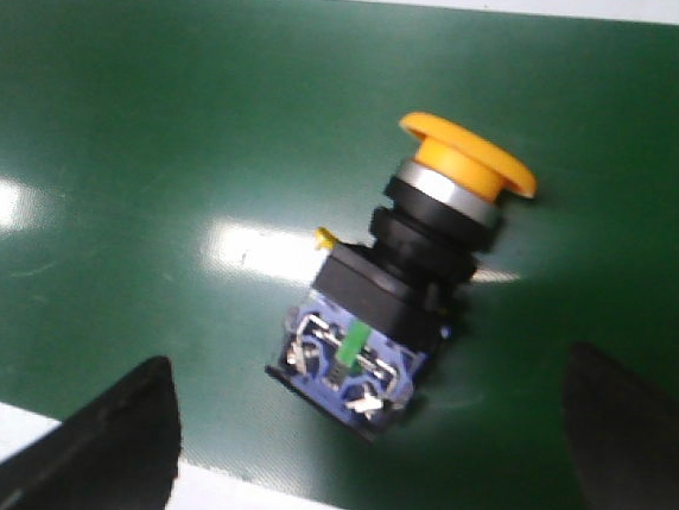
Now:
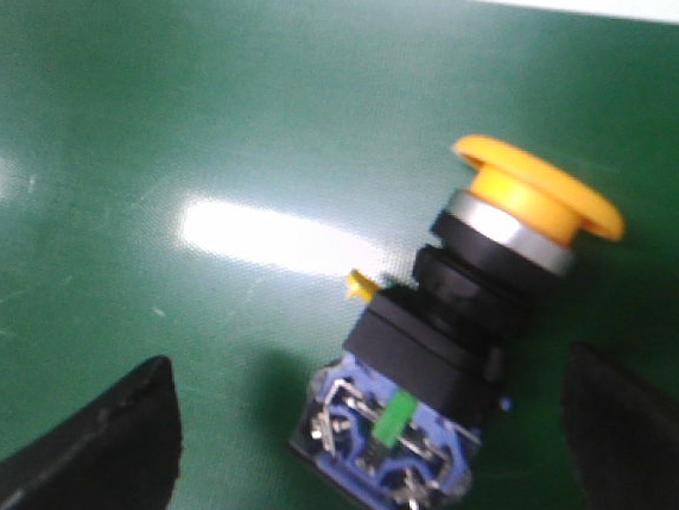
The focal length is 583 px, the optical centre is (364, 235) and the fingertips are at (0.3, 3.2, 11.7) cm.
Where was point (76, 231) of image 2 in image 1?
[99, 211]
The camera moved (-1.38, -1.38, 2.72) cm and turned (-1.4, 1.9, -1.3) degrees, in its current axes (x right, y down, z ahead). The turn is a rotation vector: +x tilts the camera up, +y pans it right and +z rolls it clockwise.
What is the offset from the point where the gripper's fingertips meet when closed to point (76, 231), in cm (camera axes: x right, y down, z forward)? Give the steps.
In image 1: (99, 211)
Lens distortion: small
Corrected for the turn = (99, 211) rotated by (1.4, -1.9, 1.3) degrees = (76, 190)
Shift in y = 190 - 231 = -41 px
Pixels from centre = 190 - 235 = -45 px
Depth = (focal length × move down - pixels from centre × move ahead) / shift = (583 × (-1.38) - (-45) × 2.72) / (-41) = (-804.54 - (-122.4)) / (-41) = -682.14 / (-41) = 16.6 cm
Right of the camera = (x - centre x) × depth / focal length = (76 - 364) × 16.6 / 583 = -8.2 cm
Down from the camera = (y - centre y) × depth / focal length = (231 - 235) × 16.6 / 583 = -0.1 cm
Offset = (right, down, depth) - fingertips = (-8.2, -0.1, 16.6) - (0.3, 3.2, 11.7) = (-8.5, -3.3, 4.9) cm
Is that point where the fingertips would close? no
